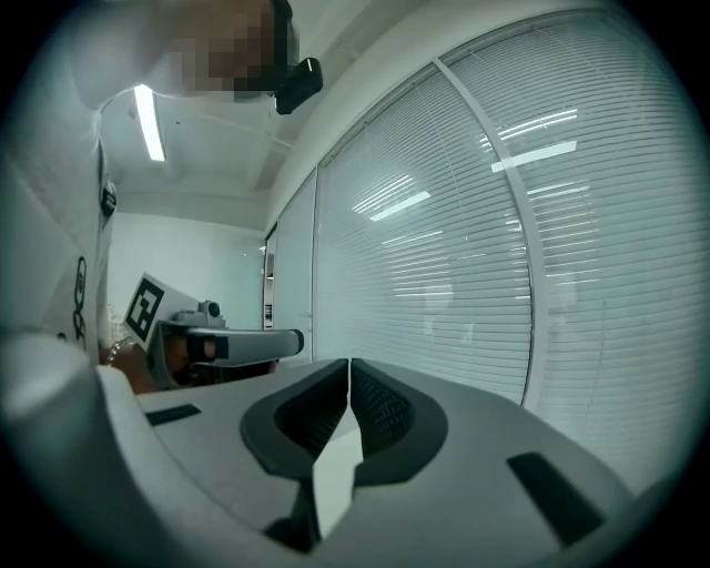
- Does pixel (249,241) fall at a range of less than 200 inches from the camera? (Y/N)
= Y
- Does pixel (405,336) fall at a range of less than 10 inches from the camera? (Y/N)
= N
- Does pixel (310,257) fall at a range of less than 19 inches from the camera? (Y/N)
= N
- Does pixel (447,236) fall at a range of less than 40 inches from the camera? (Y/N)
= Y
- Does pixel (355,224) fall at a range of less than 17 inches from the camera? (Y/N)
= N
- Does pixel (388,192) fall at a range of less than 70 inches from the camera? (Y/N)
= Y
